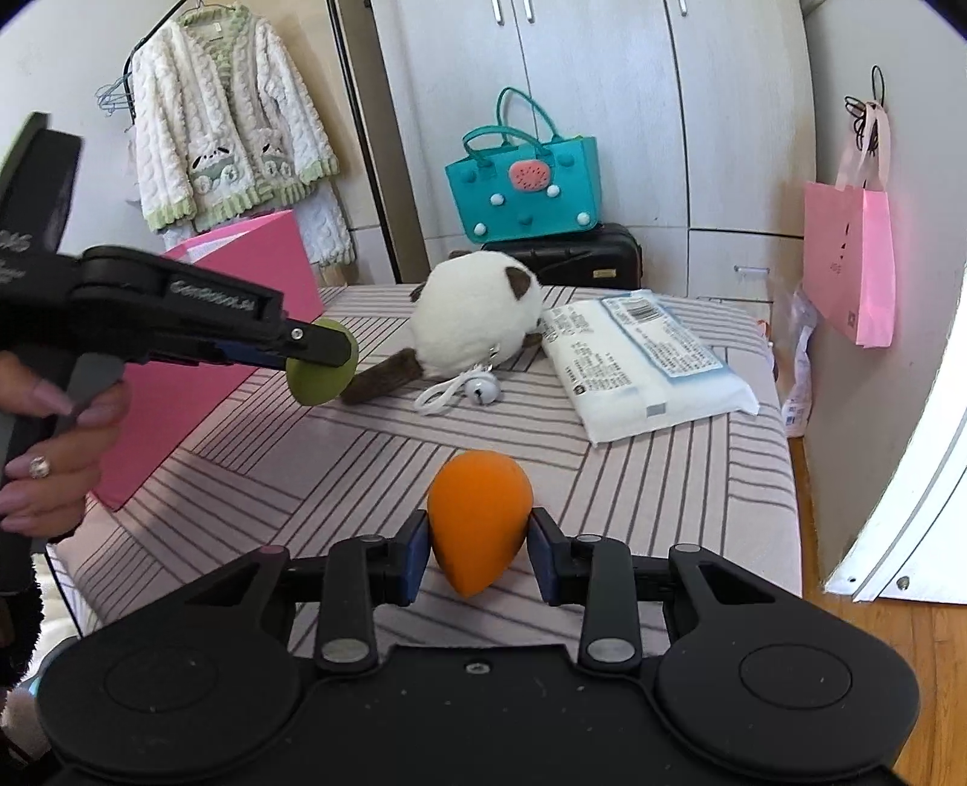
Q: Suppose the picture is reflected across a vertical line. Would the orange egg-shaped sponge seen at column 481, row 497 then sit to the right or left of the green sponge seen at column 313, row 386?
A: left
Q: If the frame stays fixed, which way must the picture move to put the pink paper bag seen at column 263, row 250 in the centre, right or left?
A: right
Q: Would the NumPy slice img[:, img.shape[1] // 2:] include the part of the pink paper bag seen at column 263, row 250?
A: no
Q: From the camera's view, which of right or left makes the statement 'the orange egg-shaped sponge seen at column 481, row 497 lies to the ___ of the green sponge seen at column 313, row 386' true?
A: right
